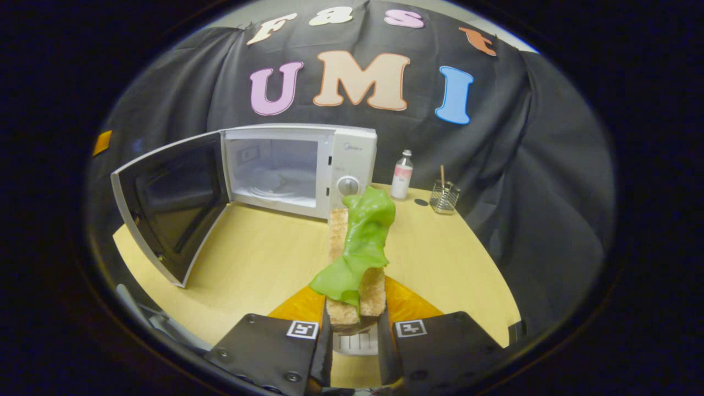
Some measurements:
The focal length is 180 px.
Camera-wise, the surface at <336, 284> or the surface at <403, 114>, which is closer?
surface at <336, 284>
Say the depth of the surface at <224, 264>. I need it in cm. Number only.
26.4
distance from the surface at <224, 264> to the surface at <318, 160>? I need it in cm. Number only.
33.2
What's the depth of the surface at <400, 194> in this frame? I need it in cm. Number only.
62.6
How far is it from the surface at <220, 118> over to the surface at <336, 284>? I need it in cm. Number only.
101.6
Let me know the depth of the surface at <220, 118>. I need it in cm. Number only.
61.3
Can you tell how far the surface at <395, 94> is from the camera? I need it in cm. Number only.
52.3
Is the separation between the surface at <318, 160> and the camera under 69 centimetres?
yes
